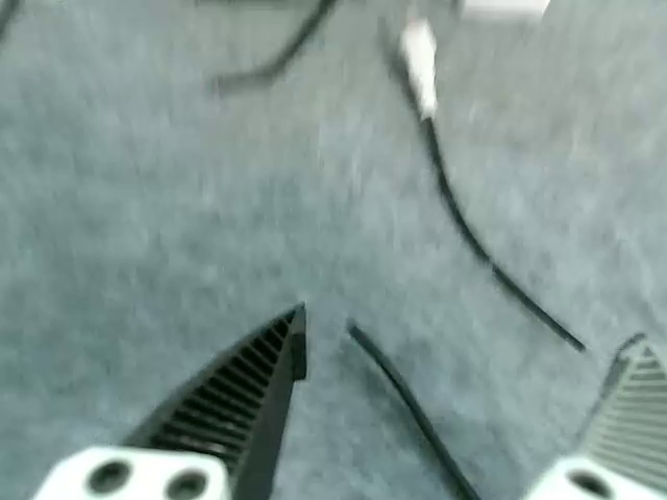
The spot at [314, 72] — depth? Tell me briefly. -> The distance from the camera to the spot at [314, 72] is 22.3 cm.
The spot at [360, 247] — depth? Tell me briefly. -> The distance from the camera to the spot at [360, 247] is 19.6 cm.
The spot at [601, 254] — depth? Tell me briefly. -> The distance from the camera to the spot at [601, 254] is 20.1 cm.
The spot at [585, 353] — depth? Tell me briefly. -> The distance from the camera to the spot at [585, 353] is 18.8 cm.
The spot at [49, 451] — depth? Tell me briefly. -> The distance from the camera to the spot at [49, 451] is 16.5 cm.
The spot at [378, 59] — depth? Tell me briefly. -> The distance from the camera to the spot at [378, 59] is 22.7 cm.
Please report the distance between the lens and the spot at [166, 350]. Tell me briefly. -> The camera is separated from the spot at [166, 350] by 17.8 cm.
Determine the distance from the spot at [378, 59] to the spot at [166, 350]. Tell me briefly. -> Straight-line distance, the spot at [378, 59] to the spot at [166, 350]: 16.3 cm.
